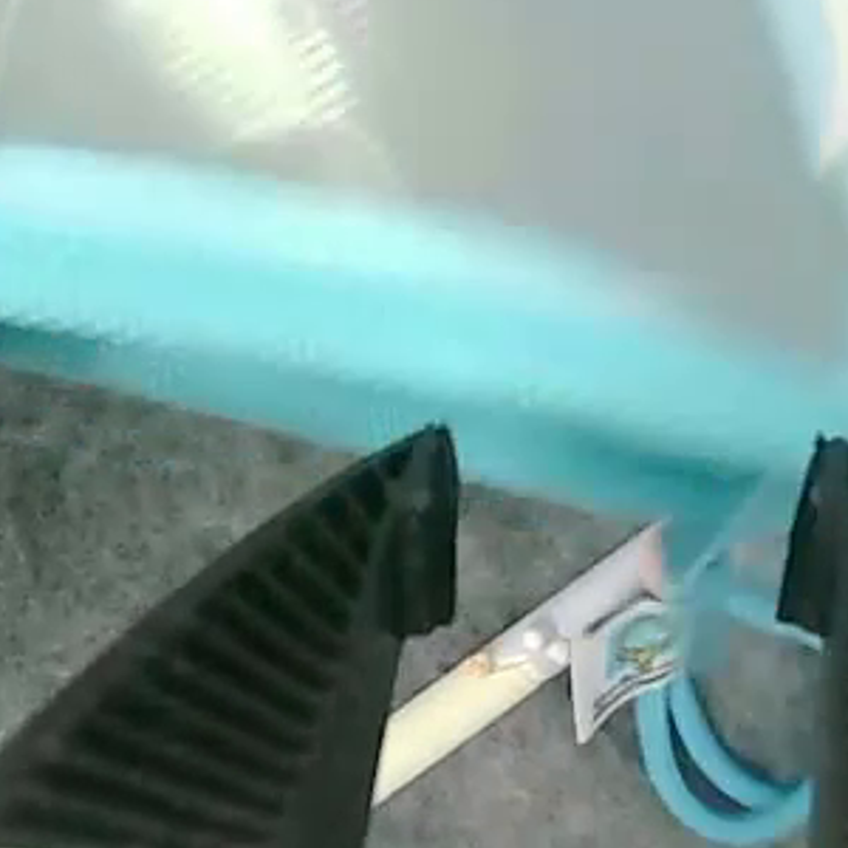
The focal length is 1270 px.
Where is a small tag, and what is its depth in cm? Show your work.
Pixel: (626, 654)
Edges: (572, 697), (671, 621)
Span in pixels = √((671 - 572)² + (697 - 621)²) = 125 px
Physical span ≈ 2.4 cm
Distance = focal length × physical span / span in pixels = 1270 × 2.4 / 125 = 24.4 cm
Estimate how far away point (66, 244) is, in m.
0.141
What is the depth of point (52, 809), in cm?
8.0
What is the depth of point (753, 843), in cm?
26.0
